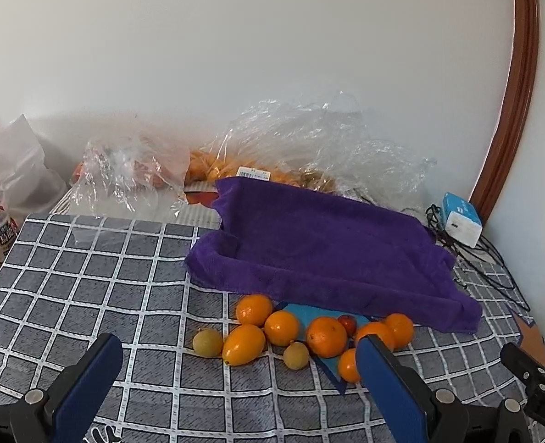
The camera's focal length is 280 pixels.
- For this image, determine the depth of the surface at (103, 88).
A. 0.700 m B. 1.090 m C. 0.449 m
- C. 0.449 m
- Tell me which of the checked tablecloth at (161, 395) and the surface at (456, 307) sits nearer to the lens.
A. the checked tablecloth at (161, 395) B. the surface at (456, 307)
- A. the checked tablecloth at (161, 395)
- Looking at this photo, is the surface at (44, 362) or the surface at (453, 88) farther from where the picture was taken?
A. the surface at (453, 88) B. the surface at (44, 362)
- A. the surface at (453, 88)
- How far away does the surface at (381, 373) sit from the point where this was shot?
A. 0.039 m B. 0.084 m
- B. 0.084 m
